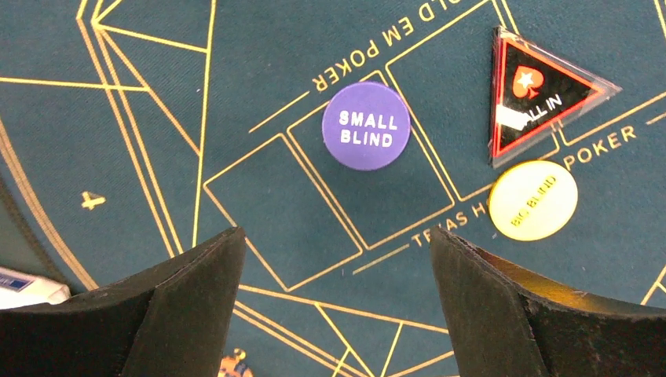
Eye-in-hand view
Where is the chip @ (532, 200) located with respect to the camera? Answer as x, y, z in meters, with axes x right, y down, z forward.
(0.110, 0.004, 0.193)
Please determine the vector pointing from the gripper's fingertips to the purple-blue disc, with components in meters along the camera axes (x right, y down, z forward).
(0.016, -0.062, 0.035)
